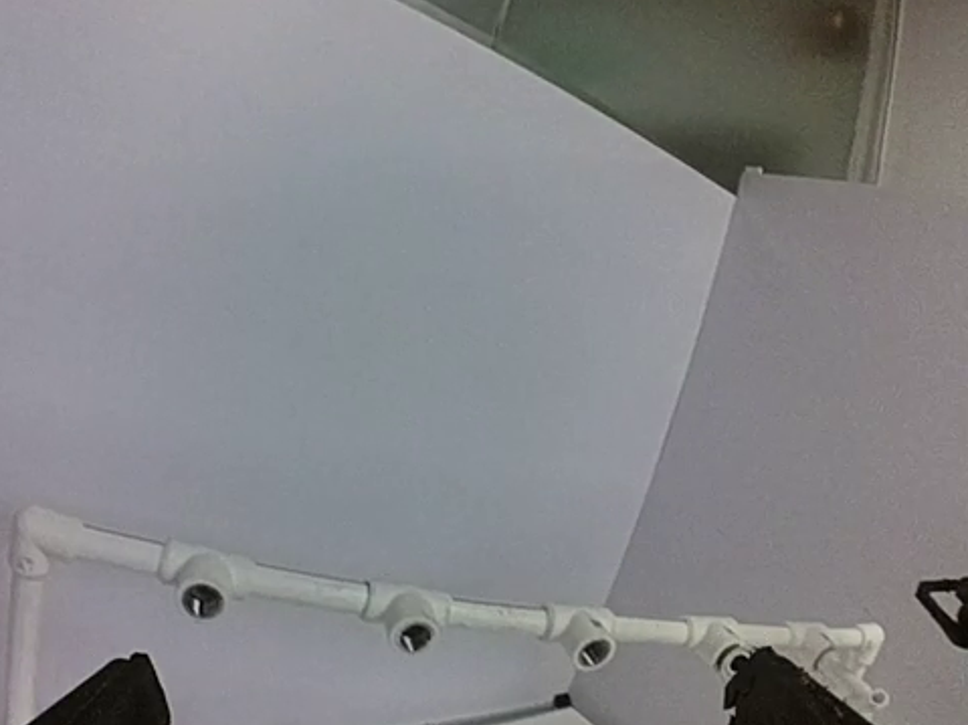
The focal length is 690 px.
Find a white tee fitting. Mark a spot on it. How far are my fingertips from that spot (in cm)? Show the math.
Where the fingertips would meet: at (458, 700), depth ≈ 9.4 cm
White tee fitting: at (413, 616), depth ≈ 45.7 cm
Forward = object depth - fingertip depth = 45.7 - 9.4 = 36.3 cm
Right of the fingertips ≈ -3.1 cm
Down from the fingertips ≈ 13.3 cm
Total distance = √(forward² + right² + down²) = √(36.3² + (-3.1)² + 13.3²) = 38.8 cm
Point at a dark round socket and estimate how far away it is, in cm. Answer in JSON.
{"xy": [201, 598], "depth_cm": 41.0}
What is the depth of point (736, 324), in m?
1.02
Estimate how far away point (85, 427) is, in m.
0.60
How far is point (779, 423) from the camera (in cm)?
93.6
